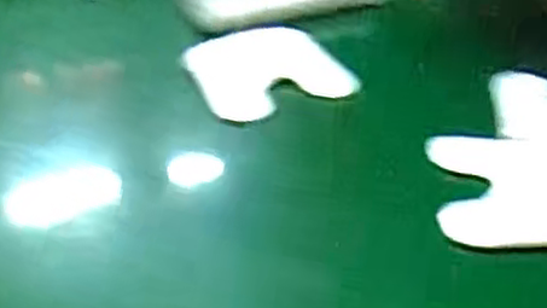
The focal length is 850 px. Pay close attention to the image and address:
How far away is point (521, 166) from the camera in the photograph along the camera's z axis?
63.2 centimetres

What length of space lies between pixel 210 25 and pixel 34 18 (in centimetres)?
18.4

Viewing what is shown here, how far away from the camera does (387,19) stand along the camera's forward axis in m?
0.867

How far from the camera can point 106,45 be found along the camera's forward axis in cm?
85.8

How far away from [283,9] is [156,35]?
0.484ft

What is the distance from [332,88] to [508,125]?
0.494 ft

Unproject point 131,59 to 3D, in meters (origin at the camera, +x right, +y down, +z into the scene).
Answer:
(-0.144, -0.095, 0.865)

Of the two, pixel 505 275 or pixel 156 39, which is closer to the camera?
pixel 505 275

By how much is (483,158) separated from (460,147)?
0.019 m

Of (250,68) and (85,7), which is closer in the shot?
(250,68)

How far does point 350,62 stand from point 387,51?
0.039 metres

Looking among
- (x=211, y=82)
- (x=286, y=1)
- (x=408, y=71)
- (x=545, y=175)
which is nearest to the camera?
(x=545, y=175)

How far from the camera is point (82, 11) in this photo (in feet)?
2.793

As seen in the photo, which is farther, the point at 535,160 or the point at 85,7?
the point at 85,7

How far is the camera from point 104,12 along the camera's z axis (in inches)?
33.77

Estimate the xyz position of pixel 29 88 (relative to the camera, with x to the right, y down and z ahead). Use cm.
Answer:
(-23.9, -6.4, 83.5)

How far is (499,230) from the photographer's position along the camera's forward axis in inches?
23.18

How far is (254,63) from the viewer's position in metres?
0.730

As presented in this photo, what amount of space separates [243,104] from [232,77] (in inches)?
1.32

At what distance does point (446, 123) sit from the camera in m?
0.884

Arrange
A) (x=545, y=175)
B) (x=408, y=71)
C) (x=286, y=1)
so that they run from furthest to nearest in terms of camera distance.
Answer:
(x=408, y=71) → (x=286, y=1) → (x=545, y=175)

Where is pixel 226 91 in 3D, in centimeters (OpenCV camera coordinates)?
(-3.9, -5.2, 70.5)

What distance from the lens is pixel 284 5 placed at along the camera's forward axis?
798 mm
